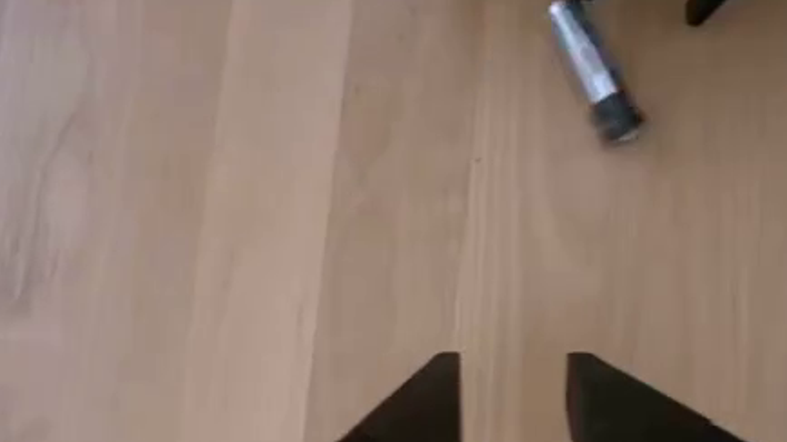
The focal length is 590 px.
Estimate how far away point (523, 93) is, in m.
0.206
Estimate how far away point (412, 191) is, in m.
0.207
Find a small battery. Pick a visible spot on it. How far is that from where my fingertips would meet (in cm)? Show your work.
Where the fingertips would meet: at (523, 382), depth ≈ 11.0 cm
Small battery: at (615, 113), depth ≈ 19.1 cm
Forward = object depth - fingertip depth = 19.1 - 11.0 = 8.1 cm
Right of the fingertips ≈ 3.8 cm
Down from the fingertips ≈ -7.4 cm
Distance = sqrt(forward^2 + right^2 + down^2) = sqrt(8.1^2 + 3.8^2 + (-7.4)^2) = 11.6 cm
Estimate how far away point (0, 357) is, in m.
0.219
